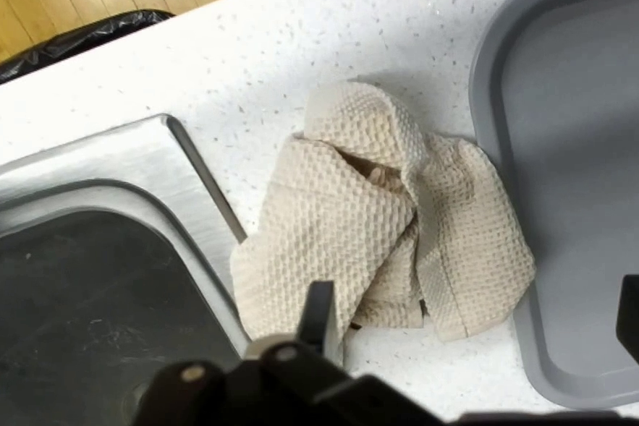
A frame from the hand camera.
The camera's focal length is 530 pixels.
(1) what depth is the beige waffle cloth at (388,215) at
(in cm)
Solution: 26.5 cm
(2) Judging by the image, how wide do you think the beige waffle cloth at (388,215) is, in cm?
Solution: 13.8 cm
